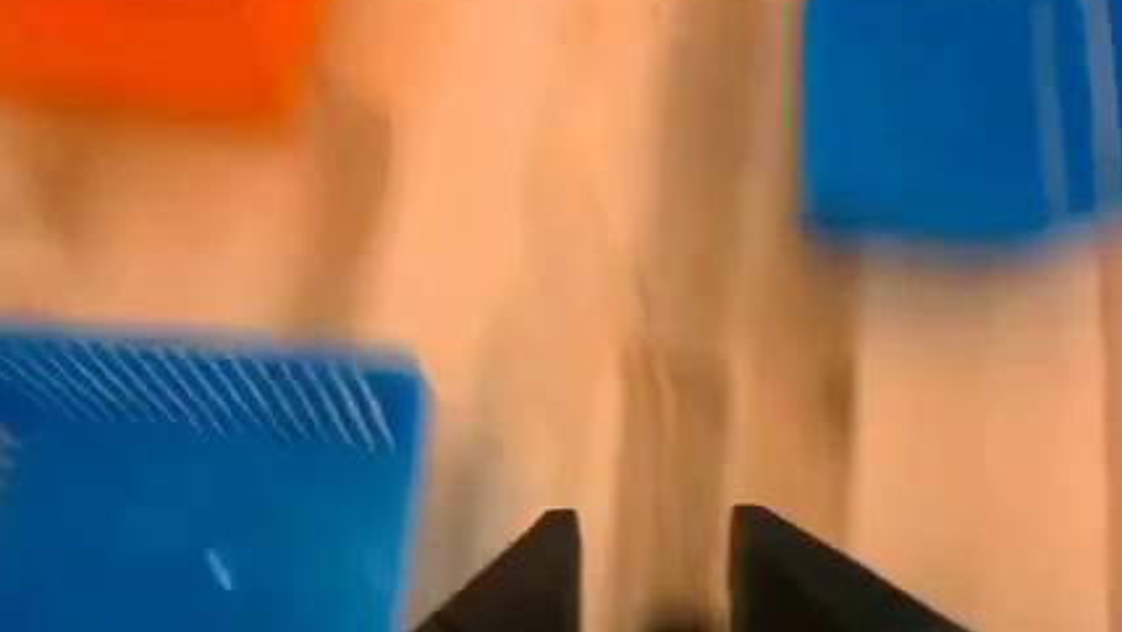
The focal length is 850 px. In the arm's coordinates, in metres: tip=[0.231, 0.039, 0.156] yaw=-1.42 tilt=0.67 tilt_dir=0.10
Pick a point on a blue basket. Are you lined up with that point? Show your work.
Blue basket: pixel (114, 536)
Spot straight below the gripper: (589, 629)
Error right in the picture ≈ -0.152 m
Error up in the picture ≈ 0.028 m
Picture right, in the arm's axes = (cos(yaw), sin(yaw)) = (cos(-1.42), sin(-1.42)) = (0.150, -0.989)
Picture up, in the arm's axes = (-sin(yaw), cos(yaw)) = (0.989, 0.150)
Move = error right × picture right + error up × picture up = -0.152 × (0.150, -0.989) + 0.028 × (0.989, 0.150) = (0.005, 0.155) m
Target = tip + move = (0.231, 0.039) + (0.005, 0.155) = (0.236, 0.194) m
Distance to move = √(0.005² + 0.155²) = 0.155 m
Lined up (within 0.02 m)? 0.155 ≥ 0.02, so no
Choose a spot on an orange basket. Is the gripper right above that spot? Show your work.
Orange basket: pixel (103, 14)
Spot straight below the gripper: (589, 629)
Error right in the picture ≈ -0.156 m
Error up in the picture ≈ 0.185 m
Picture right, in the arm's axes = (cos(yaw), sin(yaw)) = (cos(-1.42), sin(-1.42)) = (0.150, -0.989)
Picture up, in the arm's axes = (-sin(yaw), cos(yaw)) = (0.989, 0.150)
Move = error right × picture right + error up × picture up = -0.156 × (0.150, -0.989) + 0.185 × (0.989, 0.150) = (0.160, 0.182) m
Target = tip + move = (0.231, 0.039) + (0.160, 0.182) = (0.391, 0.221) m
Distance to move = √(0.160² + 0.182²) = 0.242 m
Lined up (within 0.02 m)? 0.242 ≥ 0.02, so no
